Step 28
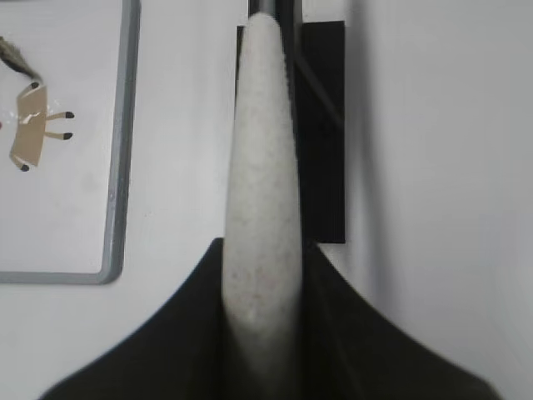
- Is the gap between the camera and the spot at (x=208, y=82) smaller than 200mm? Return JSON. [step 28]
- {"estimate": false}
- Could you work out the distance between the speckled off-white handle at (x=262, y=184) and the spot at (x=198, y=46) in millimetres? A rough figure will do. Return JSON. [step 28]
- {"estimate_mm": 242}
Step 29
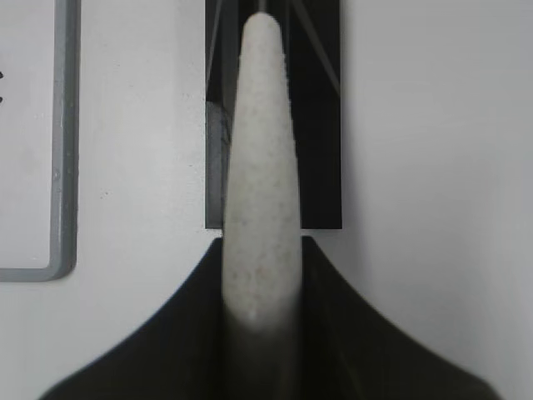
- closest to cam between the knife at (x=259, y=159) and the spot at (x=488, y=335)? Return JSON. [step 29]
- {"estimate": "knife at (x=259, y=159)"}
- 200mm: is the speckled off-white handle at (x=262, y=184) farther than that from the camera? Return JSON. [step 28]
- {"estimate": false}
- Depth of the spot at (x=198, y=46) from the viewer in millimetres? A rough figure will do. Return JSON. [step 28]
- {"estimate_mm": 308}
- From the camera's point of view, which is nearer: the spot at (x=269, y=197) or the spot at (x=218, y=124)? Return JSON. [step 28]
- {"estimate": "spot at (x=269, y=197)"}
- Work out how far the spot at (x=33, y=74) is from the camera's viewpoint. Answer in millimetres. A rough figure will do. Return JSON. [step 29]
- {"estimate_mm": 240}
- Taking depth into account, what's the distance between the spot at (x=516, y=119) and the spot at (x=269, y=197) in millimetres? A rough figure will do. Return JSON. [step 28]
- {"estimate_mm": 251}
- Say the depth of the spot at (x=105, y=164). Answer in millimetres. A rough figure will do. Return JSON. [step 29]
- {"estimate_mm": 242}
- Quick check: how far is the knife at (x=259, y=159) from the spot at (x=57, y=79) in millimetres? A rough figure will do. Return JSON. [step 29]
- {"estimate_mm": 196}
